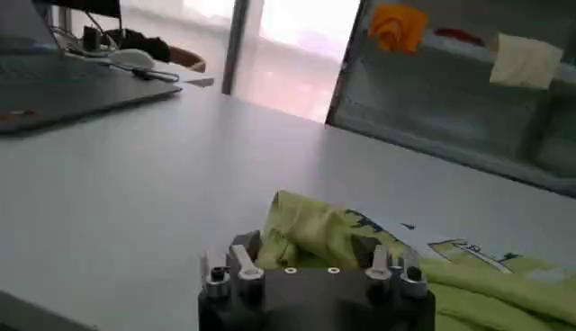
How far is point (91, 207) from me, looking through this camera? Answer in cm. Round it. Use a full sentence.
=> The distance from the camera to point (91, 207) is 22 cm.
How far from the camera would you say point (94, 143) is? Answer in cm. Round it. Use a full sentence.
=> From the viewpoint of this photo, point (94, 143) is 31 cm away.
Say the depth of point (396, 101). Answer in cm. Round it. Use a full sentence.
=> Seen from the camera, point (396, 101) lies at a depth of 147 cm.
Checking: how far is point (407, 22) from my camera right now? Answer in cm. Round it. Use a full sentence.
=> From where the picture was taken, point (407, 22) is about 103 cm away.
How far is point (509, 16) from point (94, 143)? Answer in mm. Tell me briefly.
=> Straight-line distance, point (509, 16) to point (94, 143): 1659 mm.
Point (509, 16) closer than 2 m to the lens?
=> yes
